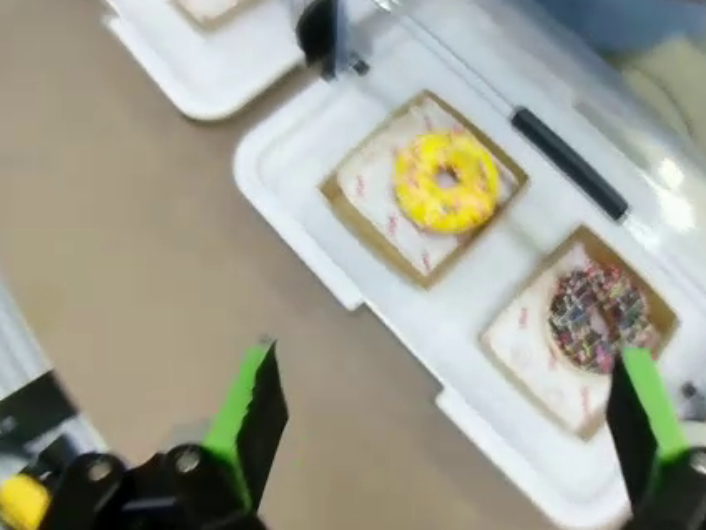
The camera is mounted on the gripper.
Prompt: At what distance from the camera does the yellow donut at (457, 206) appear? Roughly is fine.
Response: About 51 cm

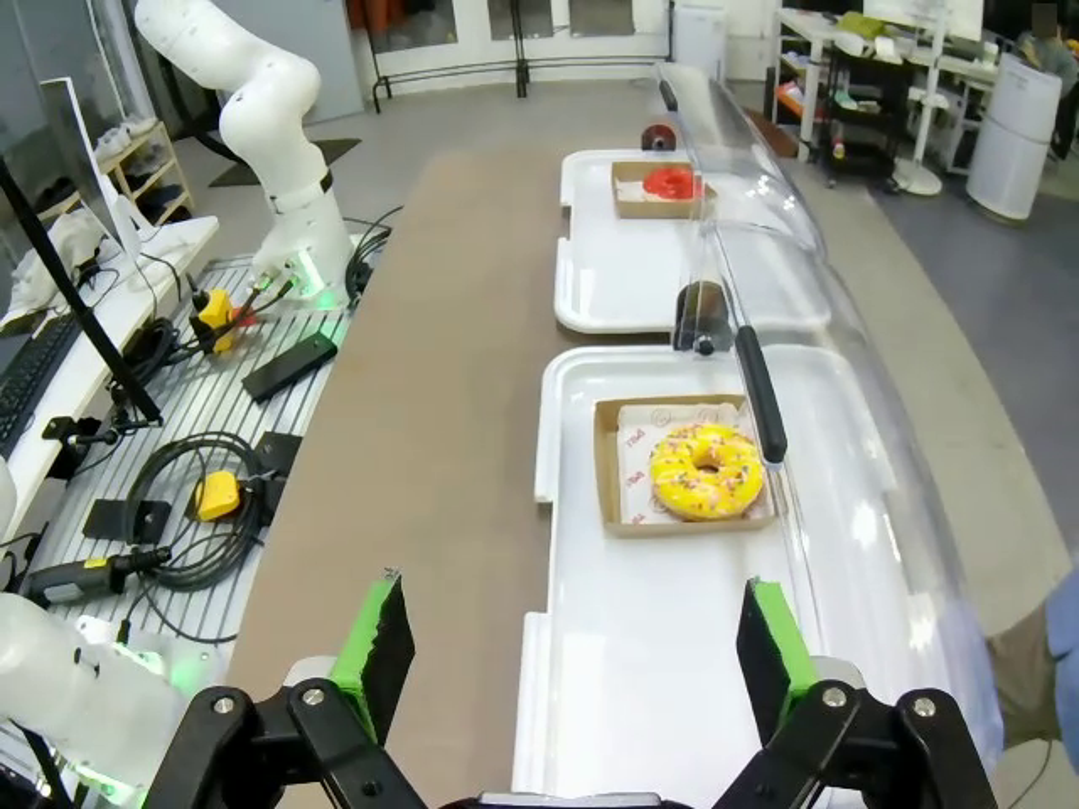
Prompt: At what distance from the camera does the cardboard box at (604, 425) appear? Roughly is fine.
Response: About 53 cm

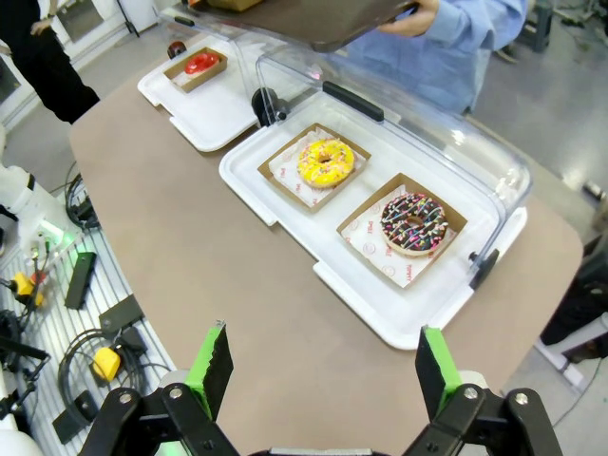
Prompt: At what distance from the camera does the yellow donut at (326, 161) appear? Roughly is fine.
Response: About 55 cm

